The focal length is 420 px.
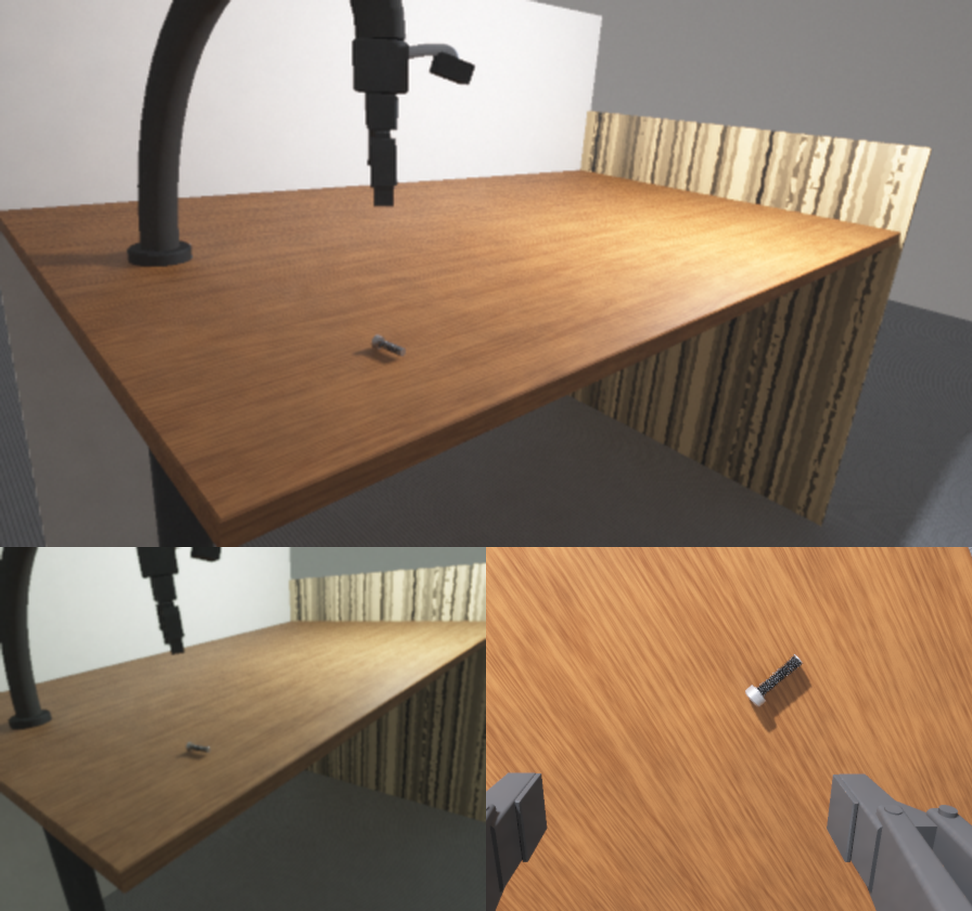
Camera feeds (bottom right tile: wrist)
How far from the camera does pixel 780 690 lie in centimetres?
31.2

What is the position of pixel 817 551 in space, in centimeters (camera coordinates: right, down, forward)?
(5.9, -12.0, 28.4)

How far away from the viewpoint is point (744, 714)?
31.6 centimetres

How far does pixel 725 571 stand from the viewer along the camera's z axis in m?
0.282

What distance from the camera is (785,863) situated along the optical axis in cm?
36.0

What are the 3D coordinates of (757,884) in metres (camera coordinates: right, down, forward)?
(0.023, 0.131, 0.364)

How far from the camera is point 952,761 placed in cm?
34.3

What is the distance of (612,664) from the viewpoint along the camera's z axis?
295mm

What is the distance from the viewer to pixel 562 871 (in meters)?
0.345

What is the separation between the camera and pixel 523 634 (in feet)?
0.928

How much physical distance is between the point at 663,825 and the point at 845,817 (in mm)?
228

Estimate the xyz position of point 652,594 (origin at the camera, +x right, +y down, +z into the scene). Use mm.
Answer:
(-53, -93, 283)

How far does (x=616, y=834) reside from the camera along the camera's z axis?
0.339 meters

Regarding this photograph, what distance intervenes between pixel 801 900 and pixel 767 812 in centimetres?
9.1
